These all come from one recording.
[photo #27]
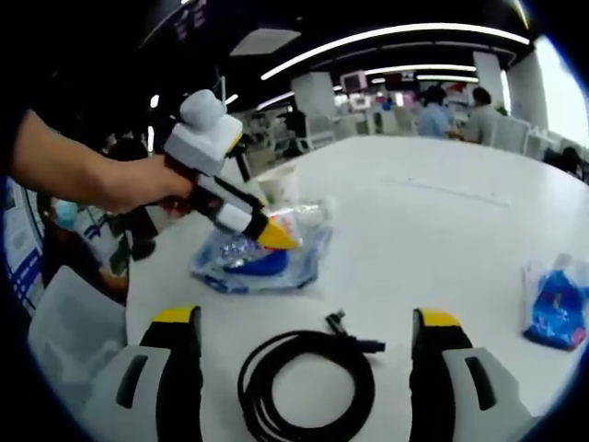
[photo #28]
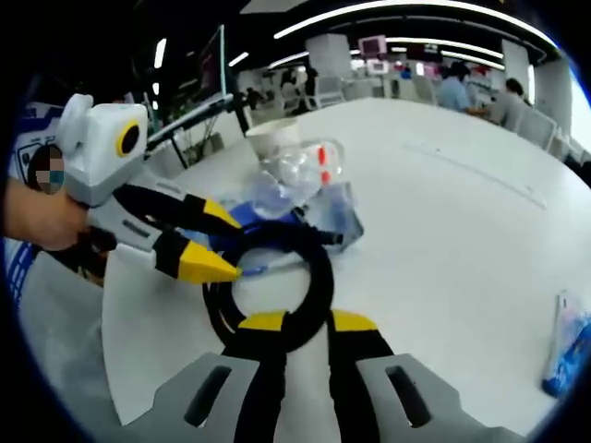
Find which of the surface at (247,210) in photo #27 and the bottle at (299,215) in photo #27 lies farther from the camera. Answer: bottle at (299,215) in photo #27
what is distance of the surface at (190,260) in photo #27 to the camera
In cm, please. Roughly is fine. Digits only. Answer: 31
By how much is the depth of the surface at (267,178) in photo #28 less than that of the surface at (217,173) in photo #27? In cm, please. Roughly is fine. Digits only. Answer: 4
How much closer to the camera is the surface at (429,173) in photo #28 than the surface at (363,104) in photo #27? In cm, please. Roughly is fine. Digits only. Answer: 262
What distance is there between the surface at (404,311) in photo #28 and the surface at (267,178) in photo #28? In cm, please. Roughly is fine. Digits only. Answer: 16
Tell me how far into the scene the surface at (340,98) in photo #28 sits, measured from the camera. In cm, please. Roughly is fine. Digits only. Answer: 266
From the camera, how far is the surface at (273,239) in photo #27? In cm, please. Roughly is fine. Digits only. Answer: 21
